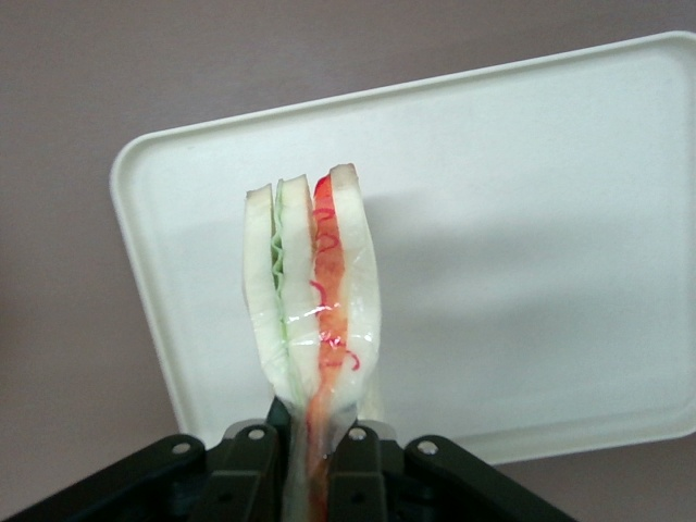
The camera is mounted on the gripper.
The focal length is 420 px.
I'd like to know the distance between the tray at pixel (521, 250) and the sandwich at pixel (313, 285).
[1] 18.4 centimetres
[2] 11.0 centimetres
Answer: [1]
Estimate the distance between the camera and the tray at pixel (521, 250).
[1] 27.9 centimetres
[2] 12.9 centimetres
Answer: [1]
Looking at this photo, what's the depth of pixel (133, 79)?
[1] 13.8 centimetres
[2] 7.2 centimetres
[3] 26.5 centimetres
Answer: [3]
